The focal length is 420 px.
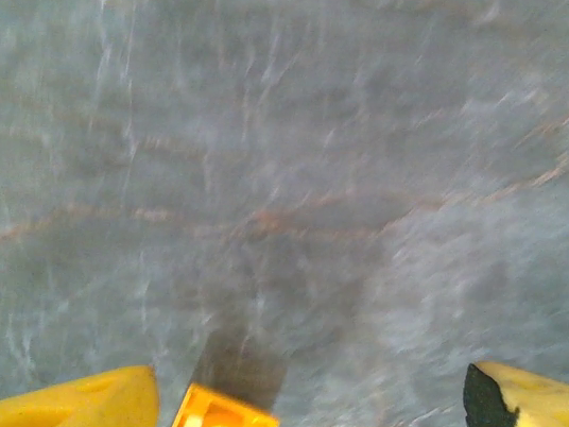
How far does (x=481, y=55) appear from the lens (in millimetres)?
168

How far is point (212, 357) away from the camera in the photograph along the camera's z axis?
0.16m

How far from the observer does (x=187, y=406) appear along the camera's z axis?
5.37 inches

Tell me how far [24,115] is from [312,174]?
111 millimetres

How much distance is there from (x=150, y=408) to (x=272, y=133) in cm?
10.6

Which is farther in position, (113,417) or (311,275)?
(311,275)

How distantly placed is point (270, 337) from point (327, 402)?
0.03 m

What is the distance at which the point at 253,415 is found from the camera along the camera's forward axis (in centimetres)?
13.3

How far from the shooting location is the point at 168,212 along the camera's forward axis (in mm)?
160

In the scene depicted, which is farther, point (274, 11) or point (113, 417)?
point (274, 11)

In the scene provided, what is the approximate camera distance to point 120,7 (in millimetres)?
165

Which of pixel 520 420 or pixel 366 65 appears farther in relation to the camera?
pixel 366 65

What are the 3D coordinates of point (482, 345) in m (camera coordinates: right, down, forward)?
(0.079, 0.052, 0.160)

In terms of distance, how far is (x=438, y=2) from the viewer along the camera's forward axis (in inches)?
6.67

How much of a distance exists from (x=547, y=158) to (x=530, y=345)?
0.08 metres

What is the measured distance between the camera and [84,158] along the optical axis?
16.1 centimetres

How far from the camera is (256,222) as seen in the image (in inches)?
6.33

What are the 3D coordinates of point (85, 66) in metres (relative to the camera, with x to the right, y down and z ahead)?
(-0.076, -0.056, 0.163)

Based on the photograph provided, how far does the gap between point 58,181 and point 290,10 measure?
0.11 m

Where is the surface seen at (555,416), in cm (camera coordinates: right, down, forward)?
(4.4, 3.3, 6.4)

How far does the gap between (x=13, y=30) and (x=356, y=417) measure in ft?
0.65
